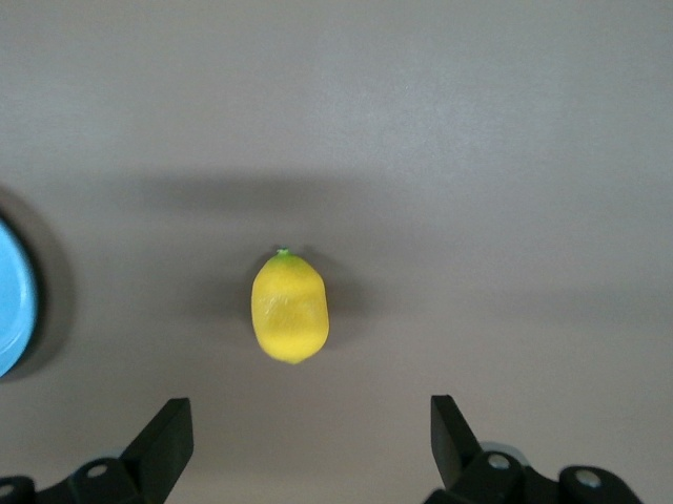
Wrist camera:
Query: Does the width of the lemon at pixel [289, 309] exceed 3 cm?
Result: Yes
